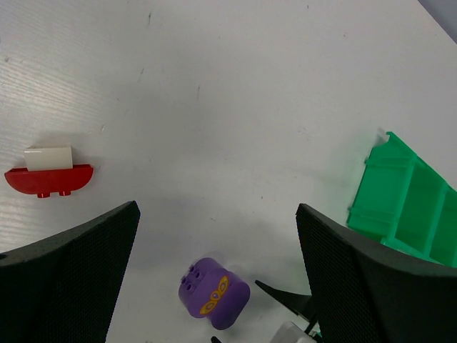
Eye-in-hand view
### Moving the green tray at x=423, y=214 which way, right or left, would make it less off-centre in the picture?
left

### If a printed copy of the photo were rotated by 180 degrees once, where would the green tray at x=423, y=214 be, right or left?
left

